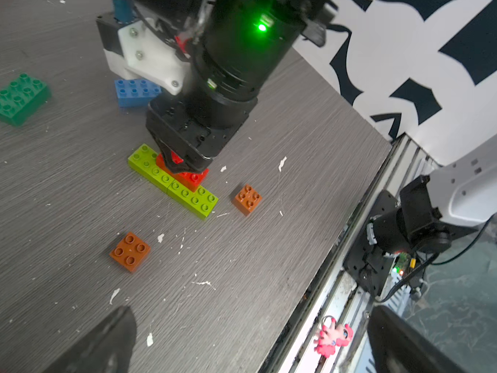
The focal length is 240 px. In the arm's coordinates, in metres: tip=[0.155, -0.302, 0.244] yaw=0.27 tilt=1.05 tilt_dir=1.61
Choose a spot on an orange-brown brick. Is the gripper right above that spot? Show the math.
Orange-brown brick: at (132, 249)
Going straight down, the gripper lands at: (176, 332)
Error right in the picture: about -0.063 m
Error up in the picture: about 0.078 m
Picture right, in the arm's axes = (cos(yaw), sin(yaw)) = (cos(0.27), sin(0.27)) = (0.964, 0.267)
Picture up, in the arm's axes = (-sin(yaw), cos(yaw)) = (-0.267, 0.964)
Move = error right * picture right + error up * picture up = -0.063 * (0.964, 0.267) + 0.078 * (-0.267, 0.964) = (-0.082, 0.058) m
Target = tip + move = (0.155, -0.302) + (-0.082, 0.058) = (0.073, -0.244) m
Length of the move = sqrt((-0.082)^2 + 0.058^2) = 0.100 m
Lined up (within 0.02 m)? 0.100 >= 0.02, so no
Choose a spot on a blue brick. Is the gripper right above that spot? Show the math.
Blue brick: at (137, 91)
Going straight down, the gripper lands at: (176, 332)
Error right in the picture: about -0.102 m
Error up in the picture: about 0.296 m
Picture right, in the arm's axes = (cos(yaw), sin(yaw)) = (cos(0.27), sin(0.27)) = (0.964, 0.267)
Picture up, in the arm's axes = (-sin(yaw), cos(yaw)) = (-0.267, 0.964)
Move = error right * picture right + error up * picture up = -0.102 * (0.964, 0.267) + 0.296 * (-0.267, 0.964) = (-0.177, 0.258) m
Target = tip + move = (0.155, -0.302) + (-0.177, 0.258) = (-0.022, -0.044) m
Length of the move = sqrt((-0.177)^2 + 0.258^2) = 0.313 m
Lined up (within 0.02 m)? 0.313 >= 0.02, so no
